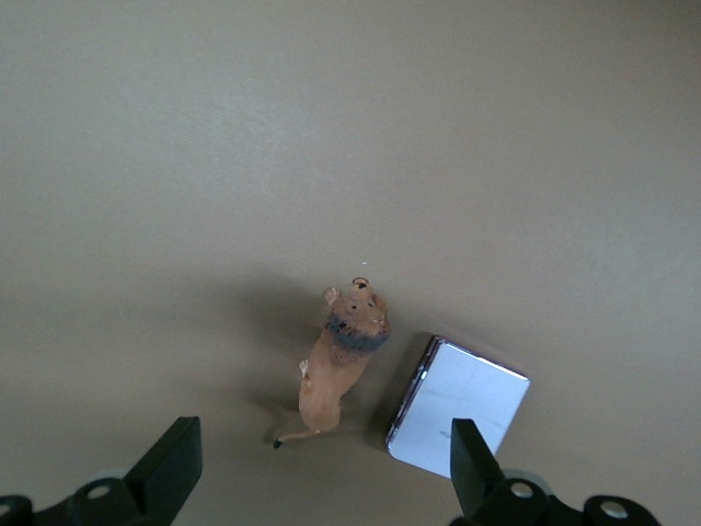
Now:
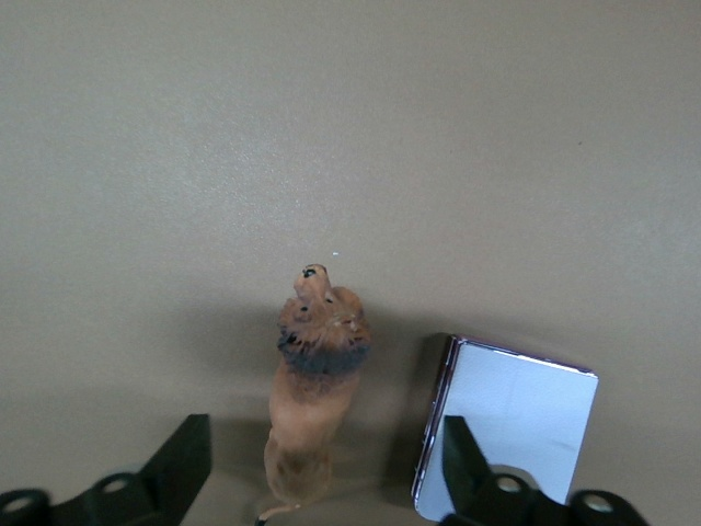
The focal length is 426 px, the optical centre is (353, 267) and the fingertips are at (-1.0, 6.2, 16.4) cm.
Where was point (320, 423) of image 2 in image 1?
[344, 380]
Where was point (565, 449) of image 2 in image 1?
[497, 427]
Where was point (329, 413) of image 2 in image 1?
[351, 375]
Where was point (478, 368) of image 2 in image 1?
[449, 362]
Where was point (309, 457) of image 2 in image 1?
[333, 401]
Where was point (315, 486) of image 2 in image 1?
[332, 421]
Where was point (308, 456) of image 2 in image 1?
[332, 400]
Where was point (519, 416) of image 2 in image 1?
[470, 399]
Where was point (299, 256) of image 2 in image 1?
[338, 261]
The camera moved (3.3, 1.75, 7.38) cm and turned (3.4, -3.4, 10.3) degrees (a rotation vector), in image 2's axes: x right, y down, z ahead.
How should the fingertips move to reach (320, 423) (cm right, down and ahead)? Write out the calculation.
Match in image 1: (344, 380)
Lens distortion: small
Corrected for the turn = (344, 380) rotated by (-3.4, 3.4, -10.3) degrees = (392, 405)
Disparity in x = 392 − 320 = 72 px
Pixels from centre = 392 − 353 = 39 px
Depth = (focal length × move right − pixels from centre × move ahead) / disparity = (426 × 3.3 − 39 × 7.38) / 72 = (1405.8 − 287.82) / 72 = 1117.98 / 72 = 15.5 cm
Right of the camera = (x − centre x) × depth / focal length = (320 − 353) × 15.5 / 426 = -1.2 cm
Down from the camera = (y − centre y) × depth / focal length = (423 − 267) × 15.5 / 426 = 5.7 cm
Offset = (right, down, depth) − fingertips = (-1.2, 5.7, 15.5) − (-1.0, 6.2, 16.4) = (-0.2, -0.5, -0.9) cm
Between the fingers? yes
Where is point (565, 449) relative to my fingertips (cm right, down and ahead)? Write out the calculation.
Match in image 1: (497, 427)
Lens distortion: small
Corrected for the turn = (497, 427) rotated by (-3.4, 3.4, -10.3) degrees = (560, 428)
Disparity in y = 428 − 449 = -21 px
Pixels from centre = 428 − 267 = 161 px
Depth = (focal length × move down − pixels from centre × move ahead) / disparity = (426 × 1.75 − 161 × 7.38) / (-21) = (745.5 − 1188.18) / (-21) = -442.68 / (-21) = 21.1 cm
Right of the camera = (x − centre x) × depth / focal length = (565 − 353) × 21.1 / 426 = 10.5 cm
Down from the camera = (y − centre y) × depth / focal length = (449 − 267) × 21.1 / 426 = 9.0 cm
Offset = (right, down, depth) − fingertips = (10.5, 9.0, 21.1) − (-1.0, 6.2, 16.4) = (11.5, 2.8, 4.7) cm
Between the fingers? no
